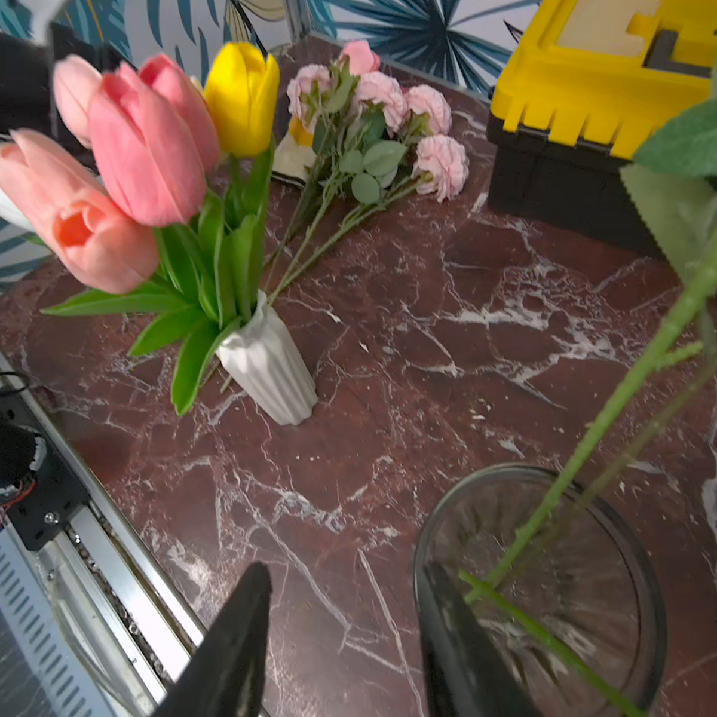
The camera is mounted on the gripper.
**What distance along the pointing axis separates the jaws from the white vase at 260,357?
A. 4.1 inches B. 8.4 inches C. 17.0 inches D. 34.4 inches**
B

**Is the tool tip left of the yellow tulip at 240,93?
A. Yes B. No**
B

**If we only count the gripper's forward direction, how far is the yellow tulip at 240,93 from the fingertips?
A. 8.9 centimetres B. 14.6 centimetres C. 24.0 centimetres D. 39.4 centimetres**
B

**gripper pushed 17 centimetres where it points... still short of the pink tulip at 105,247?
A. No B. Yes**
A

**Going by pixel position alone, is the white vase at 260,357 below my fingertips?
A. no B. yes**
A

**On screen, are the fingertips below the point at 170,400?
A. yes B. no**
A

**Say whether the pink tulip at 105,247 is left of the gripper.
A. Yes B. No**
A

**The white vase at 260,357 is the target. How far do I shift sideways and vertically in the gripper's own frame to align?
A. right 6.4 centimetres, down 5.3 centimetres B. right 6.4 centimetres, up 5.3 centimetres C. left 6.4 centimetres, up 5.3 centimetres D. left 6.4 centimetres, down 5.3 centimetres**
D

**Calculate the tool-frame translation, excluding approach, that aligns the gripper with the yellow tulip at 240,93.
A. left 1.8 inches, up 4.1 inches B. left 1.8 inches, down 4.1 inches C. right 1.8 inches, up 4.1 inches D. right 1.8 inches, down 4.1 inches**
A

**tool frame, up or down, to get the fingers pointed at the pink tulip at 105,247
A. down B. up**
B

